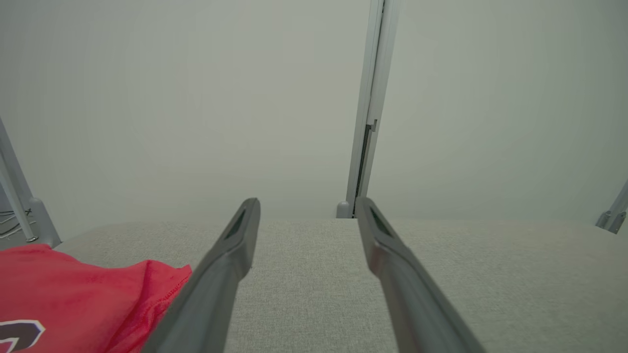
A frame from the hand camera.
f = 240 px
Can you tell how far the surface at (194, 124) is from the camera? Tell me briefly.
I'd say 24.5 inches.

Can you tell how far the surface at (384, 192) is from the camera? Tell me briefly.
I'd say 29.9 inches.

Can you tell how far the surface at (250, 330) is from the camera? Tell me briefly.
I'd say 9.0 inches.

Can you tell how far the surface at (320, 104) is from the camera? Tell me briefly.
I'd say 25.1 inches.

